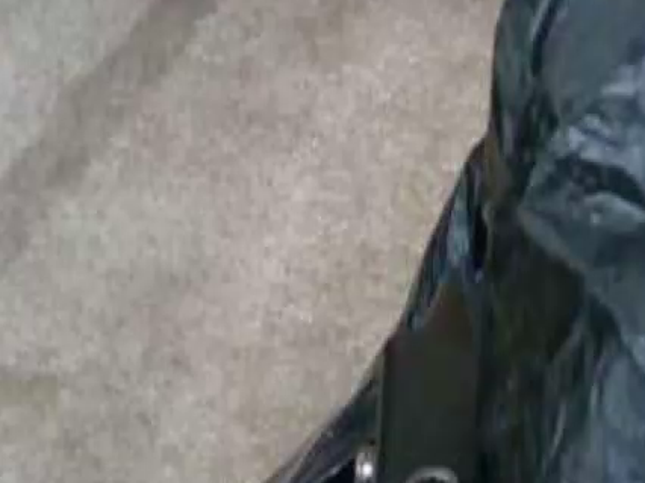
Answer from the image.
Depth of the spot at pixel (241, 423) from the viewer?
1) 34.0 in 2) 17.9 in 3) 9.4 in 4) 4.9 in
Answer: 2)
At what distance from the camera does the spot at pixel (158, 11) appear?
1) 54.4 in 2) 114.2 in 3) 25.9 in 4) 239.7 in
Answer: 3)
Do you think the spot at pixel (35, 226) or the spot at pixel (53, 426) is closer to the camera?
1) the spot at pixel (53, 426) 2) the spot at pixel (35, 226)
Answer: 1)
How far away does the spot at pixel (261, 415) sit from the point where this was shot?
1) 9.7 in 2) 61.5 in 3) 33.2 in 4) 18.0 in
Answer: 4)
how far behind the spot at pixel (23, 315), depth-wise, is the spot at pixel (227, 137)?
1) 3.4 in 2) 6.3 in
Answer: 1)
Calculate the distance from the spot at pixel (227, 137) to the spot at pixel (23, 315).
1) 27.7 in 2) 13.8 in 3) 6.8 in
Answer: 3)
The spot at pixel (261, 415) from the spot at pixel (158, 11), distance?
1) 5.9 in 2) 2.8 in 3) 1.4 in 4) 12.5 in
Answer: 4)
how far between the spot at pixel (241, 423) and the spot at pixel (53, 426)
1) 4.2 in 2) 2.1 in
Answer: 1)
